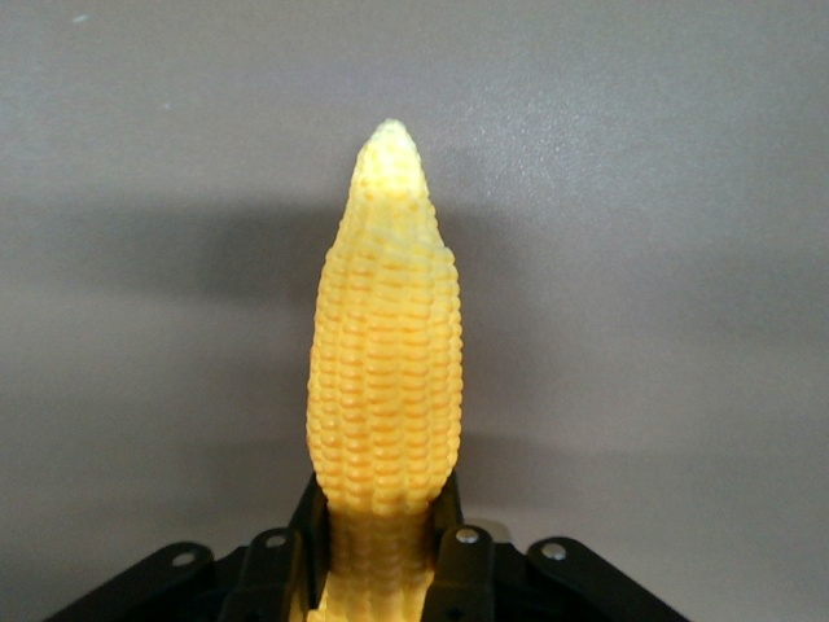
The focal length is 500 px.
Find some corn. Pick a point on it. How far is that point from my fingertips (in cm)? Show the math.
Where the fingertips would meet: pixel (384, 495), depth: about 16.4 cm
Corn: pixel (384, 385), depth: about 13.1 cm
Forward = object depth - fingertip depth = 13.1 - 16.4 = -3.3 cm
Right of the fingertips: about 0.2 cm
Down from the fingertips: about -4.1 cm
Total distance = sqrt(forward^2 + right^2 + down^2) = sqrt((-3.3)^2 + 0.2^2 + (-4.1)^2) = 5.3 cm
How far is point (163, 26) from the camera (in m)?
0.152
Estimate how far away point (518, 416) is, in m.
0.172
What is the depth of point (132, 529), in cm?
18.6
